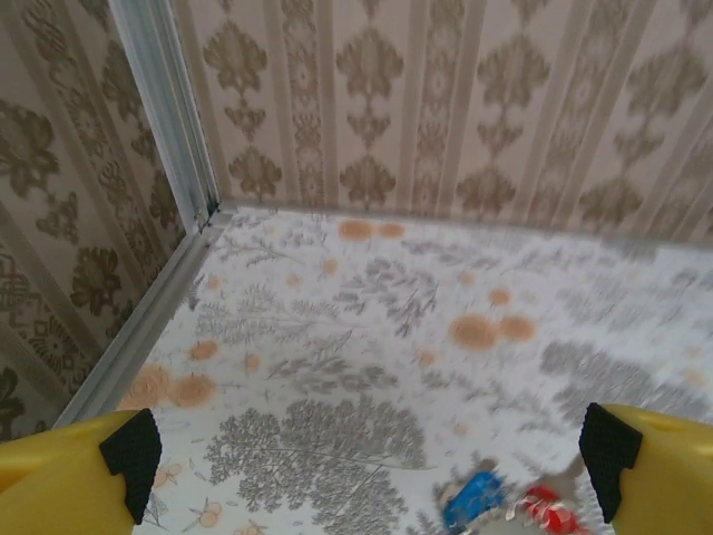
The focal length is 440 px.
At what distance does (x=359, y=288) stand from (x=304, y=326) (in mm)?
69

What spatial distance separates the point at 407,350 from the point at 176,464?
19.6 centimetres

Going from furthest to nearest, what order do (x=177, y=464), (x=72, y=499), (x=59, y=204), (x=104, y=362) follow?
(x=104, y=362), (x=59, y=204), (x=177, y=464), (x=72, y=499)

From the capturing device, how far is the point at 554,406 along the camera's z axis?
13.26 inches

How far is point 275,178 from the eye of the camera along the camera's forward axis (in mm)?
548

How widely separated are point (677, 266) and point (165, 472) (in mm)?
515

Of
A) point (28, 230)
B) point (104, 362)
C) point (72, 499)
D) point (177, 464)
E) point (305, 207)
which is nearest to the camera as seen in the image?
point (72, 499)

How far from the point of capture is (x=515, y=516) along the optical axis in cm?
27.9

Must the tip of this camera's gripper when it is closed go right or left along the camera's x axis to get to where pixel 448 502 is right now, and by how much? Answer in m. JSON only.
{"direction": "right", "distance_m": 0.056}

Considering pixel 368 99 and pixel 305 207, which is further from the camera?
pixel 305 207

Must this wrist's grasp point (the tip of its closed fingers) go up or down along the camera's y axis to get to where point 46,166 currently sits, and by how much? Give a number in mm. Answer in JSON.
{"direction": "up", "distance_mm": 116}

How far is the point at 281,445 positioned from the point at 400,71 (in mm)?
364

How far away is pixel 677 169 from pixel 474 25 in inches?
10.69

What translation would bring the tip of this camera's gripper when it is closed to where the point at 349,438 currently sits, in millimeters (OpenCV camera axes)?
(-10, 91, 224)

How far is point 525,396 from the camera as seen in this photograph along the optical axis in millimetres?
343

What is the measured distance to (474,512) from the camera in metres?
0.28

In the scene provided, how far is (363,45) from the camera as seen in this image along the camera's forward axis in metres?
0.43

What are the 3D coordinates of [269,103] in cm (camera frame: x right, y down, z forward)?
(-10.2, -18.4, 48.1)

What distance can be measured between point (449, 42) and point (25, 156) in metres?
0.38

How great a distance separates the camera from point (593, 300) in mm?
419

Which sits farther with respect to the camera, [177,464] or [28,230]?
[28,230]

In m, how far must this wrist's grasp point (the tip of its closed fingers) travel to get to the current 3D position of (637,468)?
0.05

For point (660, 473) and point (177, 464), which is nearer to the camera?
point (660, 473)

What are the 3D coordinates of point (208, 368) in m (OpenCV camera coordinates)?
(-0.126, 0.084, 0.361)

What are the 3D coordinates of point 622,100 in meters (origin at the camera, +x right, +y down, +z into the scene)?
(0.259, -0.165, 0.425)

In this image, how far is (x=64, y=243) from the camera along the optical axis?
37.1 centimetres

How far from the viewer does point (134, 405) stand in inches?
13.22
